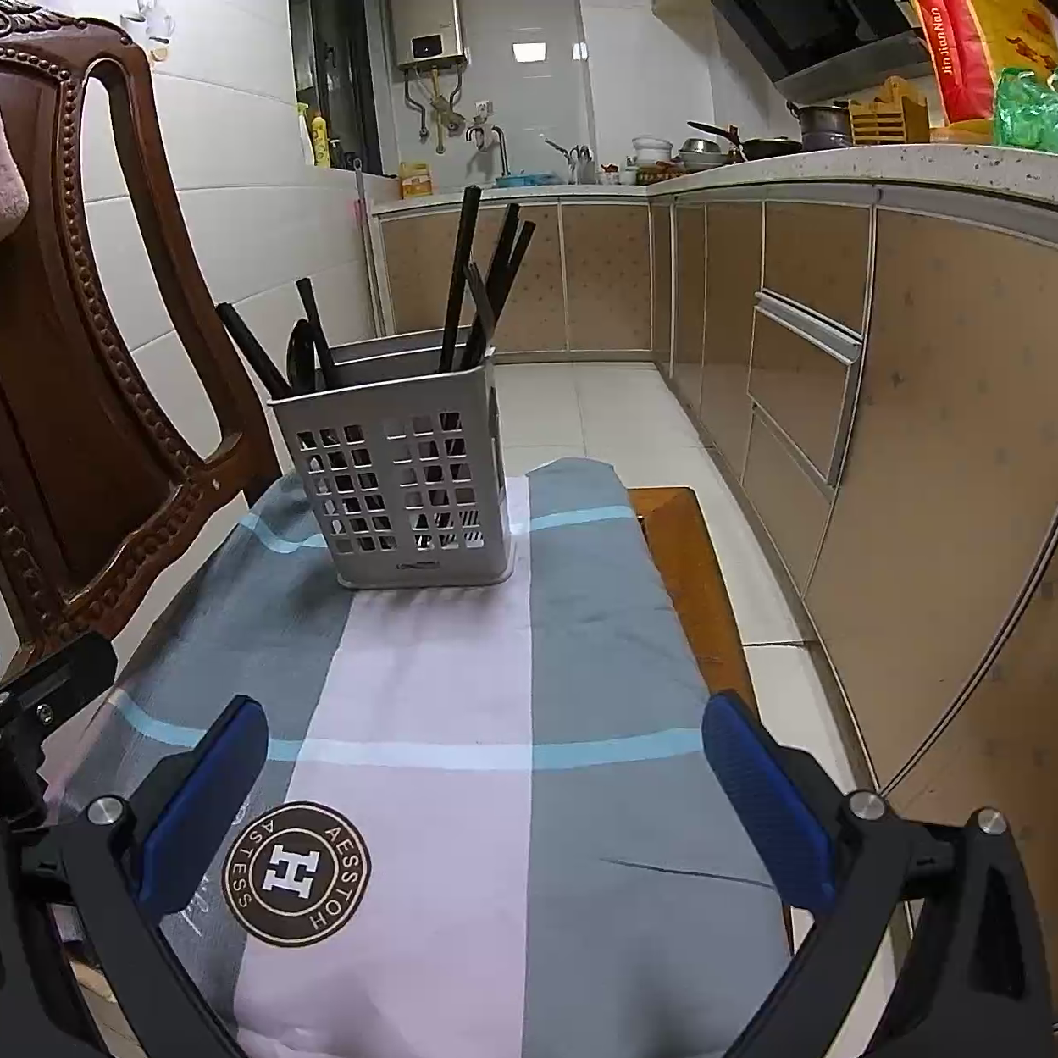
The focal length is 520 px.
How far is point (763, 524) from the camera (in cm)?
99.9
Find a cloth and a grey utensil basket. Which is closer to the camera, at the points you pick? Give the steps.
Cloth: at (569, 919), depth: about 17.5 cm
Grey utensil basket: at (395, 452), depth: about 31.8 cm
Depths: 17.5 < 31.8
Closer: cloth
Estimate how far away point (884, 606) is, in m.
0.550
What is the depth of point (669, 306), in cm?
168.8
